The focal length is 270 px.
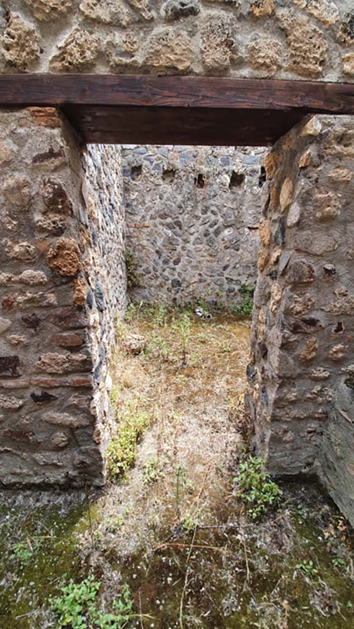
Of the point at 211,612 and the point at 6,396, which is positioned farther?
the point at 6,396

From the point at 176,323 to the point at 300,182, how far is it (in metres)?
3.31

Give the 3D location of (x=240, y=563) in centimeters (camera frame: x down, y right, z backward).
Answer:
(131, 33, -141)

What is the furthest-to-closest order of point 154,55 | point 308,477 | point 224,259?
1. point 224,259
2. point 308,477
3. point 154,55

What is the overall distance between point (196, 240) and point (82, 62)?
3944 mm

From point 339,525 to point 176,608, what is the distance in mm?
985

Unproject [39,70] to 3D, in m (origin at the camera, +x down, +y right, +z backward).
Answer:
(-1.10, -0.62, -1.24)

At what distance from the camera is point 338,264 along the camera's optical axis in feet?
4.97

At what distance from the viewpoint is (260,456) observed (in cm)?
191

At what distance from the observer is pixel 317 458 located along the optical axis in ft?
5.99

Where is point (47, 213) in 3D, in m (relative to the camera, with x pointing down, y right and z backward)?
(-0.51, -0.65, -1.37)

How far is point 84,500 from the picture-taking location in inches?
68.6

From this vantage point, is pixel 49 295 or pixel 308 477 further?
pixel 308 477

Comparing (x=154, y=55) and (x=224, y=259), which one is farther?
(x=224, y=259)

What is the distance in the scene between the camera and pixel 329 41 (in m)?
1.28

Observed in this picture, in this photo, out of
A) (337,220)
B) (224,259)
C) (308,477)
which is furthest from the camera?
(224,259)

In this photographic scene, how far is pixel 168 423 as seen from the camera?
7.95 feet

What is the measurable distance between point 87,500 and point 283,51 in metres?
2.67

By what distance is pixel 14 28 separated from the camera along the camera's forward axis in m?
1.19

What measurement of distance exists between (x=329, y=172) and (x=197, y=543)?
2104 millimetres

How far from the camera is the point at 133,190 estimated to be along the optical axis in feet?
16.0

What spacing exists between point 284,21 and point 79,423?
232 cm

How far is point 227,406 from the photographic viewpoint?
2.66 m
